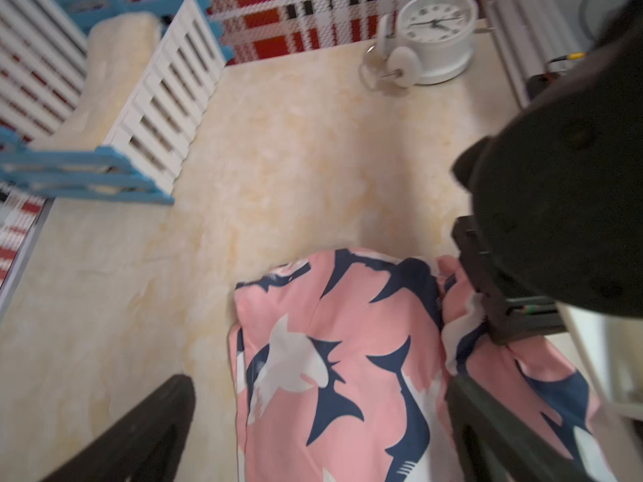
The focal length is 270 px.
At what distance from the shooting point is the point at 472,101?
14.62 inches

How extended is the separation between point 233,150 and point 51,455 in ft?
1.291

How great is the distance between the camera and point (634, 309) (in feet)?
0.233

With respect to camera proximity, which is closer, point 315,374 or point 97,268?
point 315,374

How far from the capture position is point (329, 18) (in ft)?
1.513

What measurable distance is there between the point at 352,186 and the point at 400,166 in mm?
67

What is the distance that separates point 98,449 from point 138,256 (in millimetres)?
353

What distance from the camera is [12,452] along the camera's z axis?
28.5cm

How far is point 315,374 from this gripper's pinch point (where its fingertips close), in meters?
0.172

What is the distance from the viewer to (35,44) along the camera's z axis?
0.427 m

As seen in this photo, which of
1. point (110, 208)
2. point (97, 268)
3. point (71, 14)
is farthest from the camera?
point (71, 14)

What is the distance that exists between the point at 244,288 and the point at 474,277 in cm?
22.0

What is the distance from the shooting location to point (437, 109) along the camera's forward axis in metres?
0.375

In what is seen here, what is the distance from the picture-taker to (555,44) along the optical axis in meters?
0.371

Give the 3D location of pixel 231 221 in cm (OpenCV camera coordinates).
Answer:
(-12.0, -2.4, 35.6)

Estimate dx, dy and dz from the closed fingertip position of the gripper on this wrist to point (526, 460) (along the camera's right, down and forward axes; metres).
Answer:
(0.048, -0.004, -0.034)

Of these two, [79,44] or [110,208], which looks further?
[79,44]

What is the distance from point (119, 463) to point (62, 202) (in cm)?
52.4

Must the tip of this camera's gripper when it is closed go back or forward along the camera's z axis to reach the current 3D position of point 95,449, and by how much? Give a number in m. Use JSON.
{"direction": "back", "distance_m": 0.032}

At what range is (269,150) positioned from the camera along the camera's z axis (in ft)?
1.295

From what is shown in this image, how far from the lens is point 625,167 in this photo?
60 mm

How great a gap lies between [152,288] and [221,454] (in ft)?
0.639

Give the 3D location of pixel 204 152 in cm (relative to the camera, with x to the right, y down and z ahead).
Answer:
(-18.2, -12.9, 41.4)

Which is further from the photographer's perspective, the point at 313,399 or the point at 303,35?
the point at 303,35

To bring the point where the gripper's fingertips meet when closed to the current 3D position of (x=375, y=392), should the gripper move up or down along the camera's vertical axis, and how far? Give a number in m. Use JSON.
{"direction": "down", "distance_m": 0.081}

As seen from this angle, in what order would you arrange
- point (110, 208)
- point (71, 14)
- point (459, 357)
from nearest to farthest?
point (459, 357) < point (110, 208) < point (71, 14)

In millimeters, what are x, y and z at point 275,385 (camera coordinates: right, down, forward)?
(-46, 136, 271)
